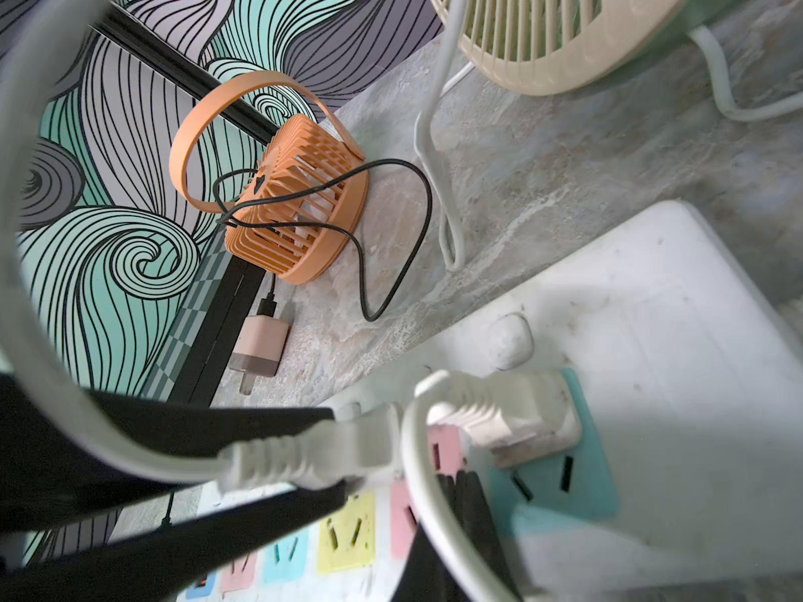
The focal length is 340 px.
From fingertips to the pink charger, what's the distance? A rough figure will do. 255 mm
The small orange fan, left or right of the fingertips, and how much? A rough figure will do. 124 mm to the left
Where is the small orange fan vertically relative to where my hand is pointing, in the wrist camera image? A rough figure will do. 26 mm up
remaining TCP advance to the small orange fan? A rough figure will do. 215 mm
